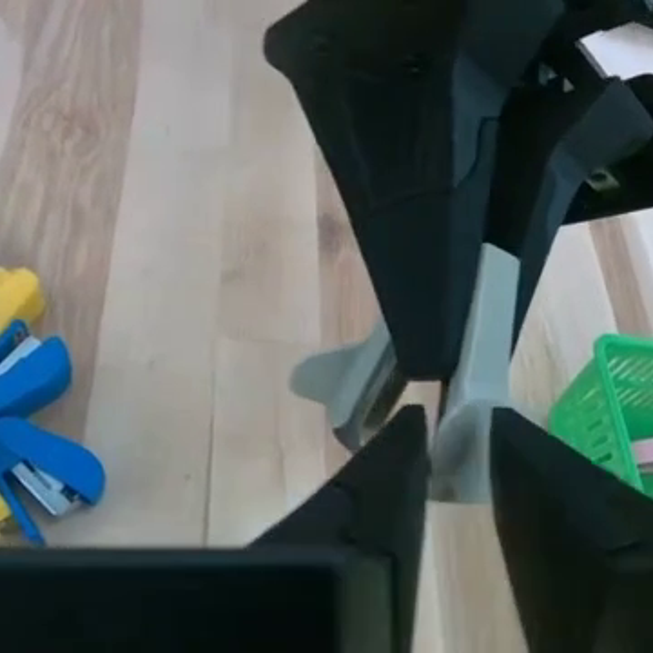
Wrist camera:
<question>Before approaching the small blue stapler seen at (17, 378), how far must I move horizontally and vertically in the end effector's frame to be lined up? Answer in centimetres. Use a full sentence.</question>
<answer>In the gripper frame, pointing the fingers straight at the small blue stapler seen at (17, 378) calls for a shift of 13.7 centimetres left and 2.6 centimetres down.</answer>
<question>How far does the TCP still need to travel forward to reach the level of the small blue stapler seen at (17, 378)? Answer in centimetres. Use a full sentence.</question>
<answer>Depth-wise, along the approach, the small blue stapler seen at (17, 378) lies in front of the fingers by 7.8 centimetres.</answer>
